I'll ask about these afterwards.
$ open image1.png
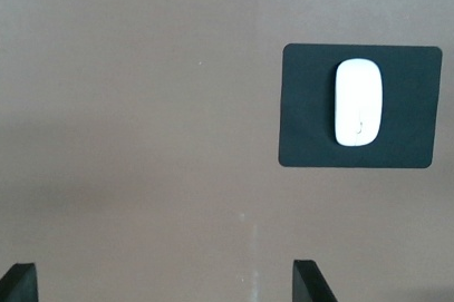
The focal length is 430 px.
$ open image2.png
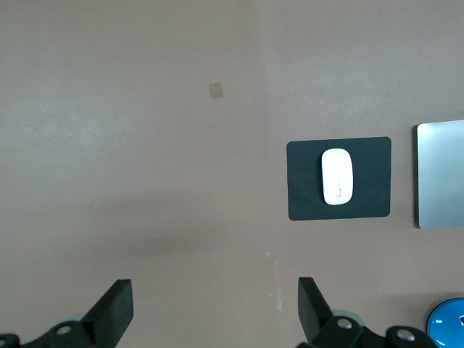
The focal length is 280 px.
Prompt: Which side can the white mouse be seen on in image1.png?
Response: Right.

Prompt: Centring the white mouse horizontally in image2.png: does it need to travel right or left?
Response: Left.

